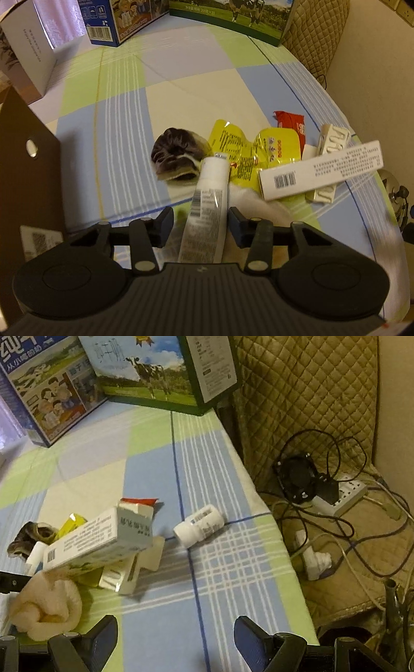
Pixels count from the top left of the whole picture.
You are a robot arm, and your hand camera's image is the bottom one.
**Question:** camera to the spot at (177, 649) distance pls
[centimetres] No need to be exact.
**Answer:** I'd say 22 centimetres.

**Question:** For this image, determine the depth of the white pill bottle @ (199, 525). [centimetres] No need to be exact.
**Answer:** The camera is 28 centimetres from the white pill bottle @ (199, 525).

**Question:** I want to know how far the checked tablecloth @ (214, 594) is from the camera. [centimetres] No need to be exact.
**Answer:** 25 centimetres.

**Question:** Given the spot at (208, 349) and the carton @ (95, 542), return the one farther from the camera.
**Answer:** I'd go with the spot at (208, 349).

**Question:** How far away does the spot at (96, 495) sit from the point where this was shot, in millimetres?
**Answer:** Around 382 millimetres.

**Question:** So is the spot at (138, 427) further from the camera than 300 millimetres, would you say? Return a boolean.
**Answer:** true

